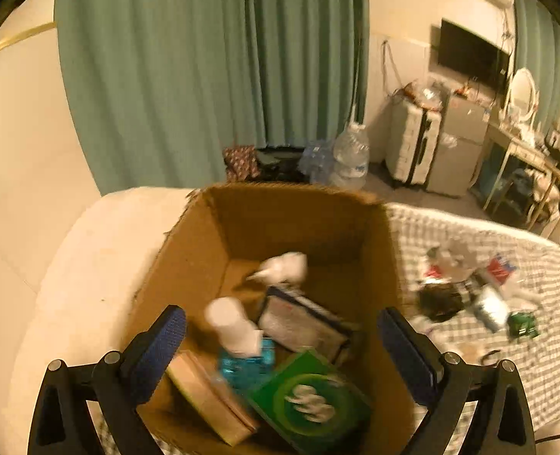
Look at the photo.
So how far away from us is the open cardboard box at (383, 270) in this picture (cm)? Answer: That's 21.6 cm.
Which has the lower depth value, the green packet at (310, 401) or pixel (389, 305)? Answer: The green packet at (310, 401).
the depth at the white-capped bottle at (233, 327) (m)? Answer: Roughly 0.207 m from the viewpoint.
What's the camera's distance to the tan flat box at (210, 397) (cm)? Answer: Approximately 16.5 cm.
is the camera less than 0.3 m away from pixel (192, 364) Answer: yes
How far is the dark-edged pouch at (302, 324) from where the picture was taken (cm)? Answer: Estimated at 25.5 cm.
